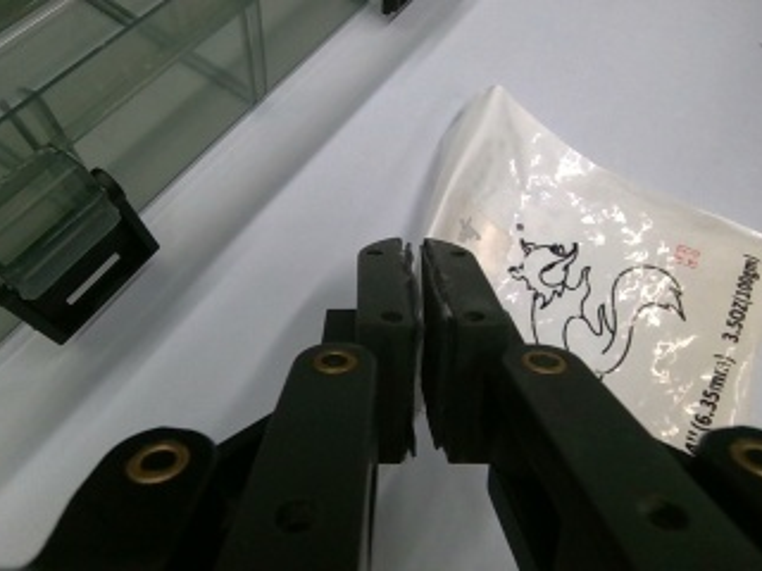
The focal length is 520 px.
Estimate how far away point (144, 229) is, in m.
0.100
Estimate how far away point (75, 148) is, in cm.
8.5
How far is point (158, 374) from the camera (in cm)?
10.2
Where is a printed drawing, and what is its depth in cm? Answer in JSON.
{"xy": [603, 315], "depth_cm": 11.7}
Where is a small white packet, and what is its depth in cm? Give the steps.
Location: (636, 281)
Edges: (436, 185), (752, 357)
Apparent size = √((752 − 436)² + (357 − 185)²) = 360 px
Physical size ≈ 8.4 cm
Depth = focal length × physical size ÷ apparent size = 520 × 8.4 ÷ 360 = 12.1 cm
